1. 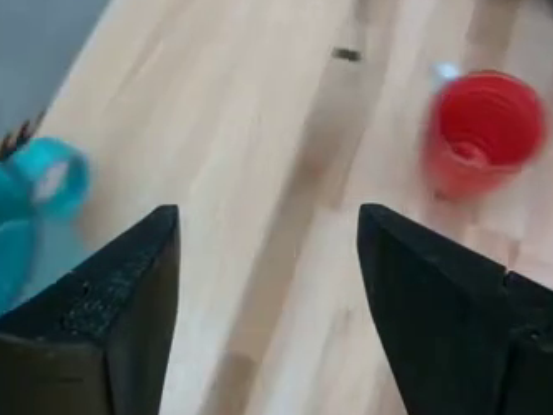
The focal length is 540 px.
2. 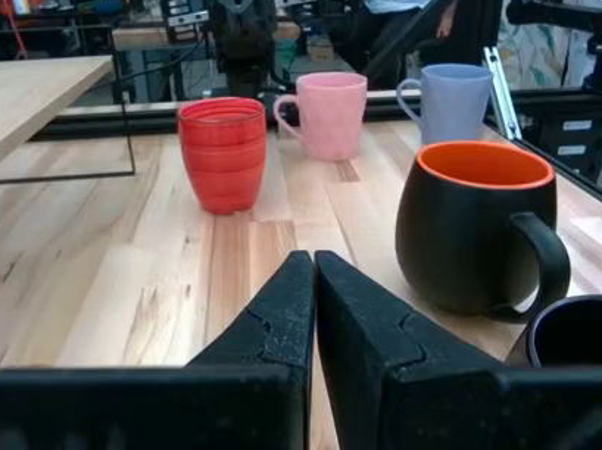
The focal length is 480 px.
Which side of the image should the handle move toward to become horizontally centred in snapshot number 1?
Right.

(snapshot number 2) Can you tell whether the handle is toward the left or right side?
Right.

